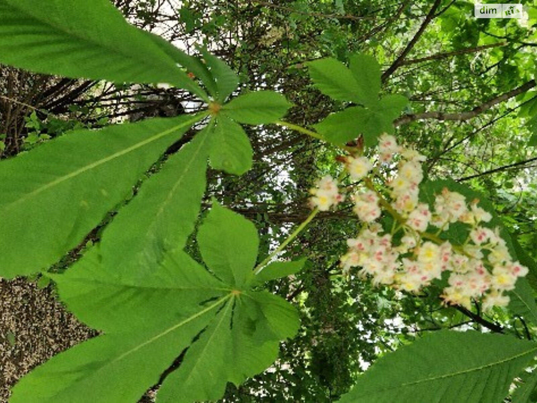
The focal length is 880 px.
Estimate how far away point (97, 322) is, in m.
0.731
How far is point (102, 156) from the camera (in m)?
0.609
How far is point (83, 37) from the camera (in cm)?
59.8
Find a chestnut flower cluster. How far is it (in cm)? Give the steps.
Pixel: (412, 237)
Edge pixels: (324, 177), (509, 290)
Apparent size = √((509 − 324)² + (290 − 177)²) = 217 px
True size ≈ 16.3 cm
Depth = focal length × true size / apparent size = 880 × 16.3 / 217 = 66.1 cm
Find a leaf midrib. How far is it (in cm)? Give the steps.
Pixel: (102, 161)
Edge pixels: (4, 207), (203, 114)
Apparent size = √((203 − 4)² + (207 − 114)²) = 220 px
True size ≈ 15.2 cm
Depth = focal length × true size / apparent size = 880 × 15.2 / 220 = 60.8 cm
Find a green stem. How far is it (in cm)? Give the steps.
Pixel: (311, 134)
Edge pixels: (275, 121), (355, 151)
Apparent size = √((355 − 275)² + (151 − 121)²) = 85 px
True size ≈ 6.6 cm
Depth = focal length × true size / apparent size = 880 × 6.6 / 85 = 68.3 cm
